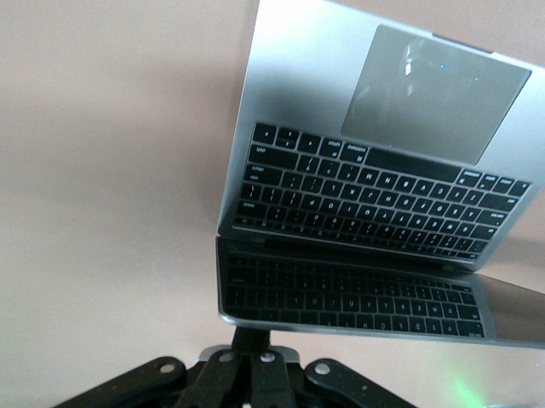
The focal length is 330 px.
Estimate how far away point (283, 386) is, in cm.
9.6
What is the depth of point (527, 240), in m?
0.359
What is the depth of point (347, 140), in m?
0.275
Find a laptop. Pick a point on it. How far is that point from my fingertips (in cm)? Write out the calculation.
Where the fingertips would meet: at (254, 332), depth ≈ 16.4 cm
Laptop: at (385, 169), depth ≈ 29.4 cm
Ahead = object depth - fingertip depth = 29.4 - 16.4 = 13.0 cm
Right of the fingertips ≈ 10.9 cm
Down from the fingertips ≈ -9.6 cm
Total distance = √(ahead² + right² + down²) = √(13.0² + 10.9² + (-9.6)²) = 19.5 cm
